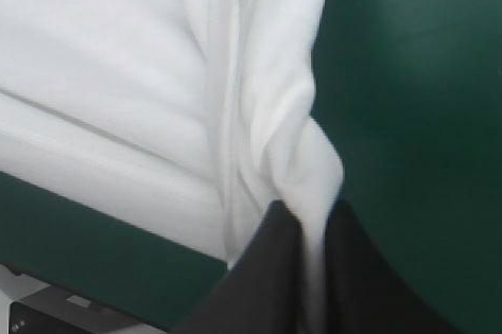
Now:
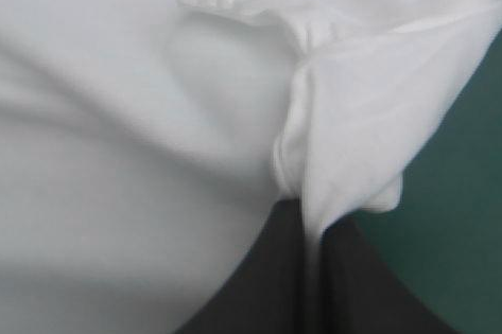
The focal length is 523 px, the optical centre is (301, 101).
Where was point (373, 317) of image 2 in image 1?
on the gripper
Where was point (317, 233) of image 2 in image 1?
on the gripper
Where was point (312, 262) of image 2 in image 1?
on the gripper
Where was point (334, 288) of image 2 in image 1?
on the gripper
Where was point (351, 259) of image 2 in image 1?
on the gripper
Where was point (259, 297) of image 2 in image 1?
on the gripper
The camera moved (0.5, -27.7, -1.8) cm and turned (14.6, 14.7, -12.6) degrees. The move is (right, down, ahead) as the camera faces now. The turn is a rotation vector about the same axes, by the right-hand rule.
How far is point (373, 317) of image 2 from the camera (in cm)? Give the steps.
Match in image 1: it moves with the camera, so can't triangulate
Depth ≈ 7.4 cm
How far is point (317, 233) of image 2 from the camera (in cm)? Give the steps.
Match in image 1: it moves with the camera, so can't triangulate
Depth ≈ 10.6 cm
